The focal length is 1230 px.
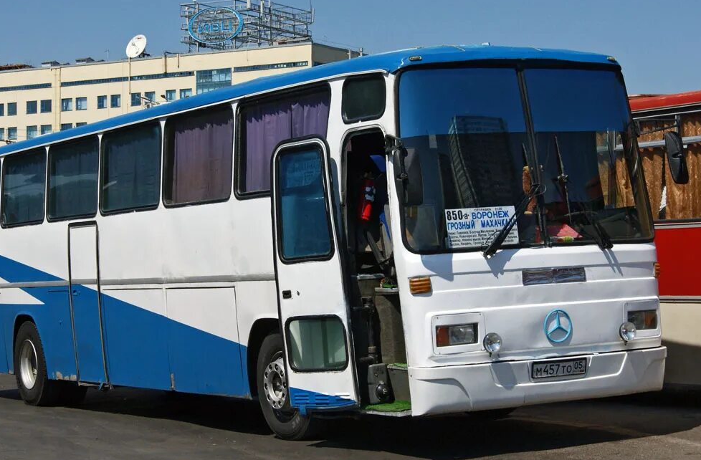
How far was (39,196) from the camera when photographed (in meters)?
15.7

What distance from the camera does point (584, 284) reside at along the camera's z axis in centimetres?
994

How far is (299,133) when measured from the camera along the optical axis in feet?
35.4

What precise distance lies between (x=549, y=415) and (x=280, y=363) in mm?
3160

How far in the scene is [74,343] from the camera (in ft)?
49.1

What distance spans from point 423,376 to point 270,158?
109 inches

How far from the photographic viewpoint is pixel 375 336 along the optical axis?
10.1 metres

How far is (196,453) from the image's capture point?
10.7 meters

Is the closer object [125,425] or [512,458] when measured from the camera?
[512,458]

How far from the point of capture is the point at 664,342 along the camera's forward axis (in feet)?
41.1

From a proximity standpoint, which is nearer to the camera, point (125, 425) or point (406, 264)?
point (406, 264)

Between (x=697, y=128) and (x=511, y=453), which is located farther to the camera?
(x=697, y=128)

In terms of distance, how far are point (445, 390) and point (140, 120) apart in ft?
18.6

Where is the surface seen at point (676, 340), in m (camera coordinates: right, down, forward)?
(3.28, 1.12, 12.46)

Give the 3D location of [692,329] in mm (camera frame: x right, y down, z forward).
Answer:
(3394, 991, 12262)

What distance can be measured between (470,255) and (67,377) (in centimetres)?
737

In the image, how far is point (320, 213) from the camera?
10410mm

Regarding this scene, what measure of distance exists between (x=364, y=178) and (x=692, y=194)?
384 cm

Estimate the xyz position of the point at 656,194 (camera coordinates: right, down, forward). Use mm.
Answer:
(3165, -367, 12755)

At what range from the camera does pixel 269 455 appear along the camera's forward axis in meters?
10.4

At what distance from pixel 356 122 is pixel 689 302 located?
4.29 m
